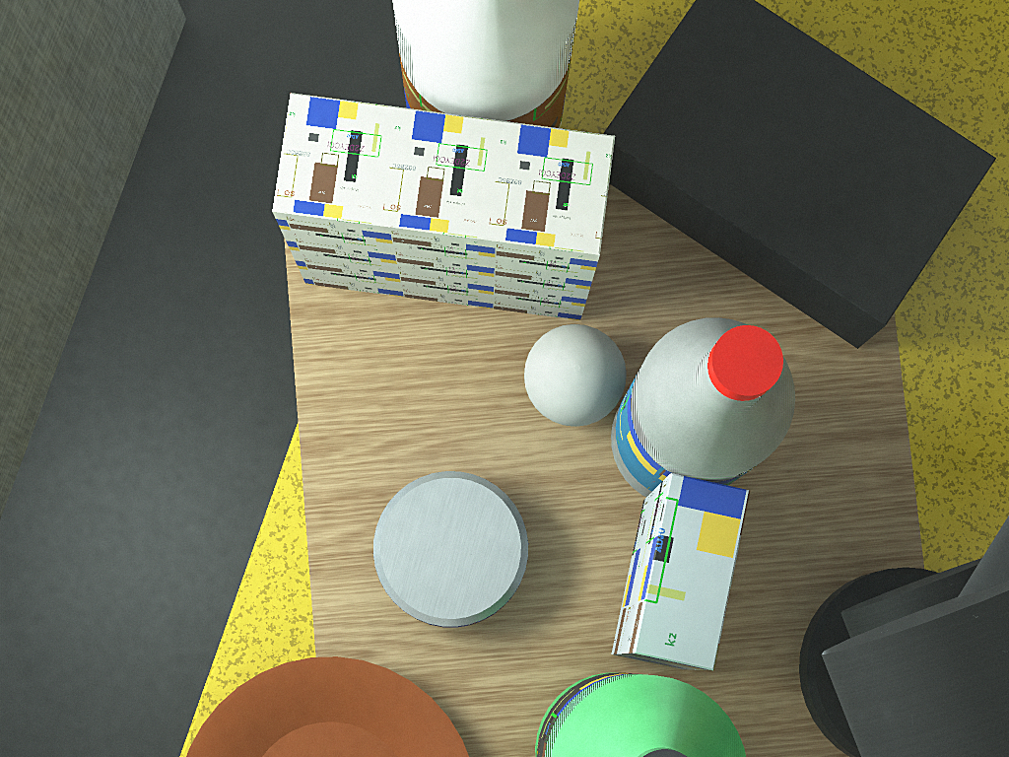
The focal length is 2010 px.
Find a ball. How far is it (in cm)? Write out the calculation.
Pixel: (574, 375)
Edges: (539, 411), (610, 339)
Size in the image = sqrt((610 - 539)^2 + (411 - 339)^2) = 101 px
Actual size: about 5.6 cm
Depth = focal length * actual size / size in the image = 2010 * 5.6 / 101 = 111.4 cm
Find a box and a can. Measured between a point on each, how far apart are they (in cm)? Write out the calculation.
Box: pixel (681, 574), depth: about 96.7 cm
Can: pixel (450, 549), depth: about 109.8 cm
Offset in the image plane: about 11.4 cm
Depth offset = 109.8 - 96.7 = 13.1 cm
Total distance = sqrt(offset in the image plane^2 + depth offset^2) = sqrt(11.4^2 + 13.1^2) = 17.4 cm
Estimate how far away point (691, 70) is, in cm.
108.9
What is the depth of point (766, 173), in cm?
108.2
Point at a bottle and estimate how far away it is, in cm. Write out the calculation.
Pixel: (704, 405)
Edges: (690, 321), (711, 481)
Size in the image = sqrt((711 - 690)^2 + (481 - 321)^2) = 161 px
Actual size: about 7.7 cm
Depth = focal length * actual size / size in the image = 2010 * 7.7 / 161 = 96.1 cm
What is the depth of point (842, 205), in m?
1.08
